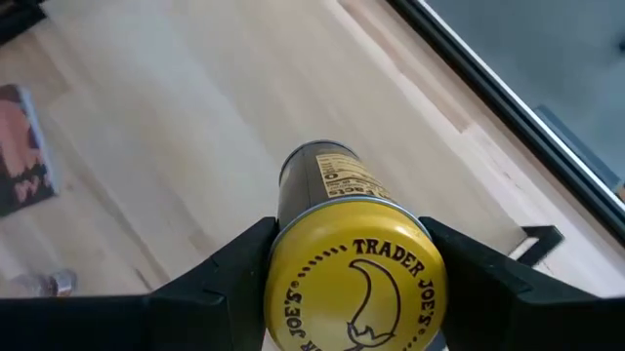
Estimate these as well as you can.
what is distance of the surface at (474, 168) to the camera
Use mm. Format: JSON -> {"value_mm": 252}
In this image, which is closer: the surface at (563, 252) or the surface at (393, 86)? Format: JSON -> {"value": "surface at (393, 86)"}
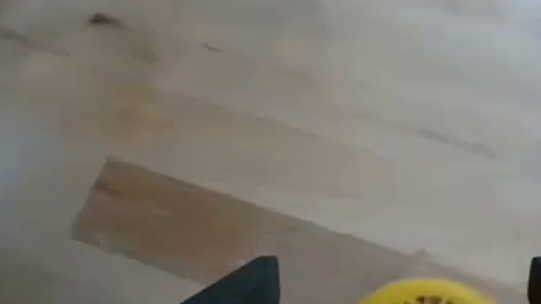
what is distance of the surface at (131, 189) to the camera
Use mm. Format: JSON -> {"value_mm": 255}
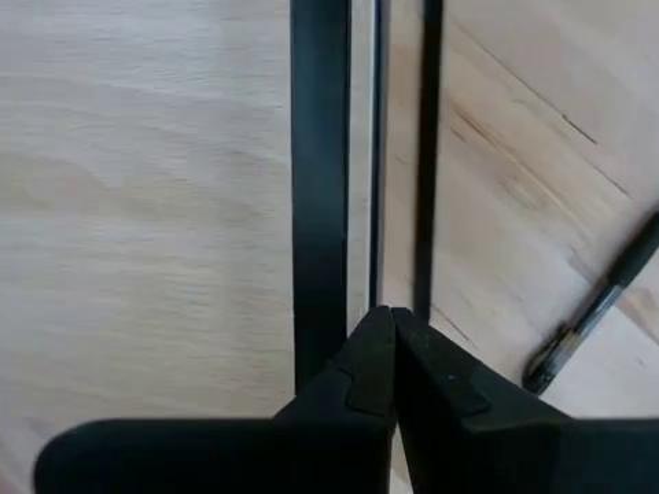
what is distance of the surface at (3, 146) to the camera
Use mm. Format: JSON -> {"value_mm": 379}
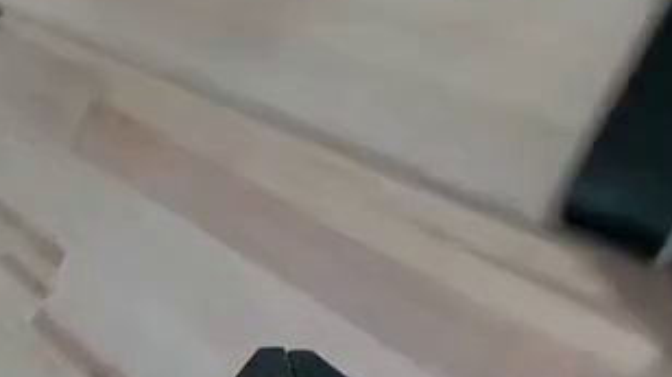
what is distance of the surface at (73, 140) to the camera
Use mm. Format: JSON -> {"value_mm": 360}
